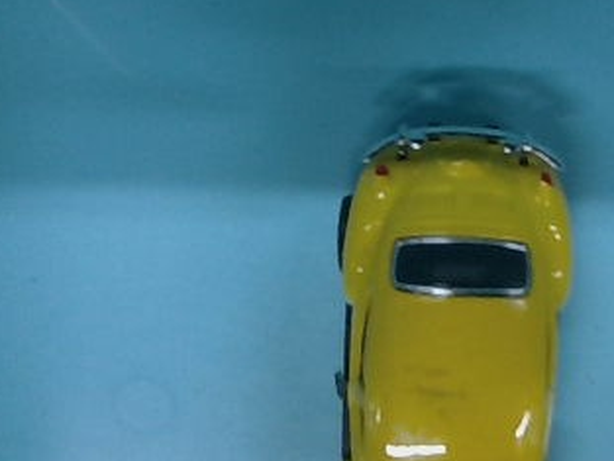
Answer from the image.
1. what is distance of the point at 275,257 to the camera
0.208m
2. Looking at this photo, what's the depth of the point at 250,195?
0.204m
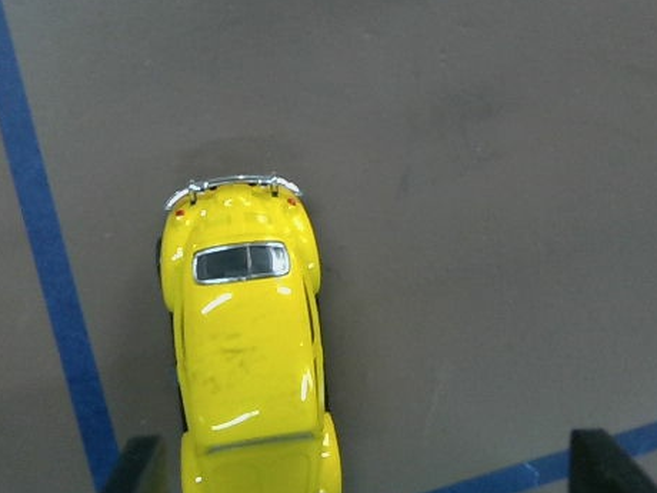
3. what is distance of the point at 57,266 to the camera
0.207m
4. Looking at this photo, what's the depth of the point at 633,147?
0.228m
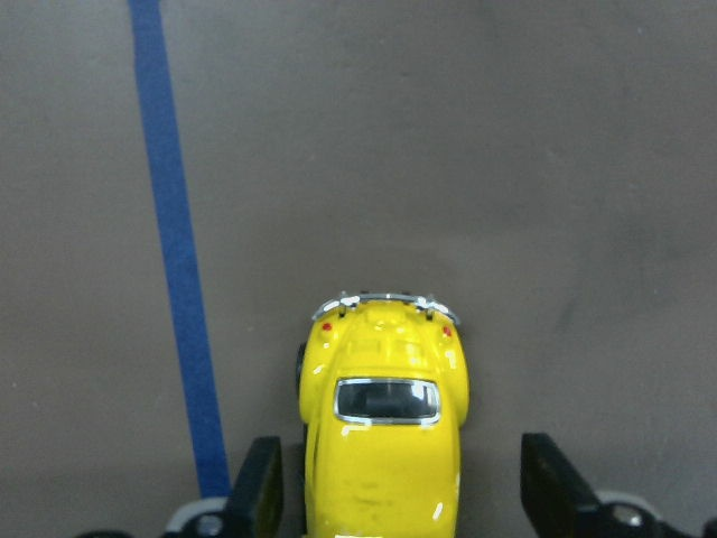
5. what is distance of the point at 503,448 to the camera
0.165m
6. Looking at this photo, what's the depth of the point at 191,294?
0.160m
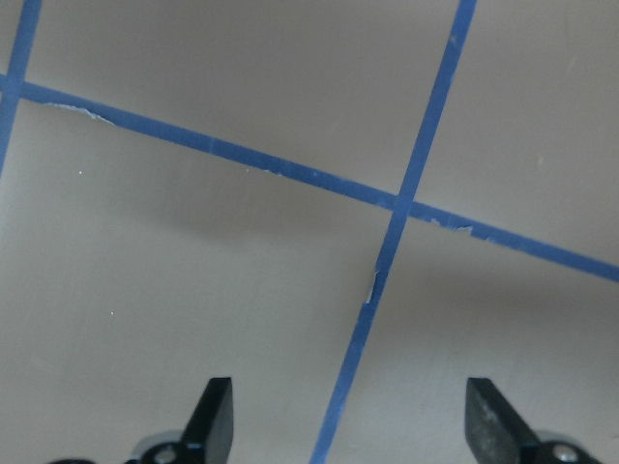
7. what is distance of the point at 354,357 to the camera
0.285m
8. Looking at this photo, what's the depth of the point at 119,409?
0.281m
